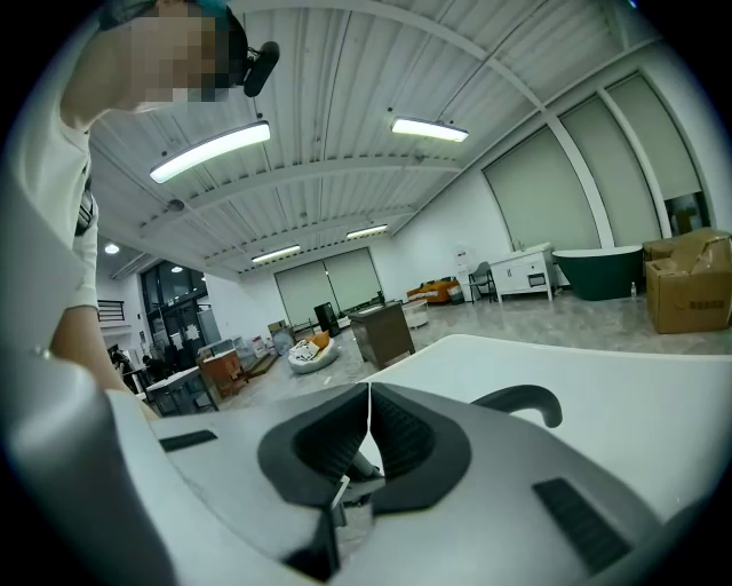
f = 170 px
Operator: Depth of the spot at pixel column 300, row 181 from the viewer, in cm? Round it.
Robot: Roughly 225 cm.
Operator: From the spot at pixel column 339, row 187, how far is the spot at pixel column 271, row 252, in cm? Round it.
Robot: Roughly 210 cm.
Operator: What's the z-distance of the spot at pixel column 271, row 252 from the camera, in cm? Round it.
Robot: Roughly 358 cm.
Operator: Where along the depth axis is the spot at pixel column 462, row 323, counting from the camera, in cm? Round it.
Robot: Roughly 259 cm.
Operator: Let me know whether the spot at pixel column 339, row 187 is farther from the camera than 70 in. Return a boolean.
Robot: True
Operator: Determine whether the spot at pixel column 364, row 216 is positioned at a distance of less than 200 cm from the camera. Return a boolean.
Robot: False
